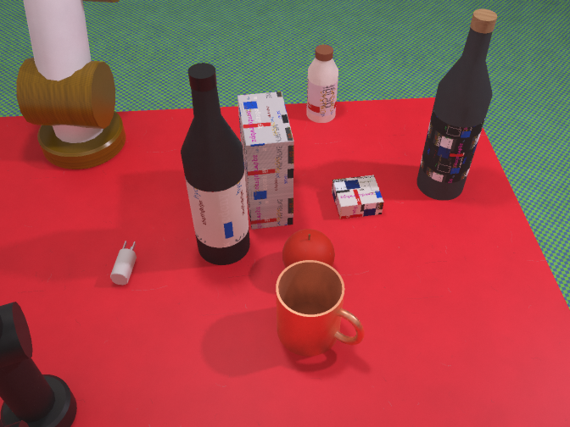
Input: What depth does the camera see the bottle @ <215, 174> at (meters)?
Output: 0.714
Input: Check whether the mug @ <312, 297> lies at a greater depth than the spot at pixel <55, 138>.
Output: no
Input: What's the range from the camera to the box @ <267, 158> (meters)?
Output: 0.789
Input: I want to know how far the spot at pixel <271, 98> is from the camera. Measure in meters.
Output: 0.833
